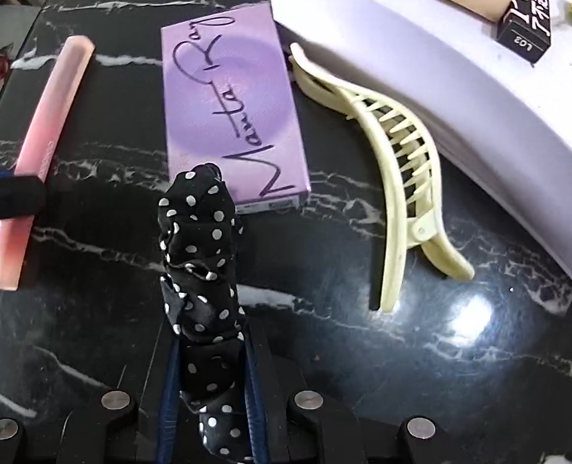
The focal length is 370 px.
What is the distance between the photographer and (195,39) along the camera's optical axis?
140mm

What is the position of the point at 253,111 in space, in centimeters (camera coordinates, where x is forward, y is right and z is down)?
(13.3, -1.1, -4.5)

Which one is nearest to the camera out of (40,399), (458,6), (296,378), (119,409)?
(119,409)

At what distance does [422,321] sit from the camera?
0.447ft

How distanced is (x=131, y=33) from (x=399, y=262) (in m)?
0.167

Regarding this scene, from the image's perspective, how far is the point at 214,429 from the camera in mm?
101

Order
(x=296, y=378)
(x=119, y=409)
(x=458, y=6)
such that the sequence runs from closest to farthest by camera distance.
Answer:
(x=119, y=409) < (x=296, y=378) < (x=458, y=6)

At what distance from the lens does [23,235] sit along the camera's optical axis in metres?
0.136

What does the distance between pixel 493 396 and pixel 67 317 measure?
188mm

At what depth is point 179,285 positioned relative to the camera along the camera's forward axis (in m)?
0.099

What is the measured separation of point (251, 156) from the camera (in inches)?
5.15

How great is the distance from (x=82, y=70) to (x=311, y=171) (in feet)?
0.415

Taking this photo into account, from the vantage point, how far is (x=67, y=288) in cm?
14.0

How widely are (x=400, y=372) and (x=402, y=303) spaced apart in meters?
0.027

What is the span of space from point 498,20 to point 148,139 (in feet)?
0.617

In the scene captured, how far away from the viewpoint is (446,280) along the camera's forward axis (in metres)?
0.138

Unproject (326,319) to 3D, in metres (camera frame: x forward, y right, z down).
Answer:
(0.137, 0.016, 0.033)

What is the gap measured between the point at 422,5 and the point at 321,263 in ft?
0.458

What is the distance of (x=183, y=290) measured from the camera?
0.099 m

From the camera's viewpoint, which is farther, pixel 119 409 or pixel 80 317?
pixel 80 317

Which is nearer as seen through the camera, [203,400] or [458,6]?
[203,400]

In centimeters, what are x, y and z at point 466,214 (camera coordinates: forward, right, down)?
(14.3, 7.6, -0.7)

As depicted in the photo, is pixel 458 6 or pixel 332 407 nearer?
pixel 332 407
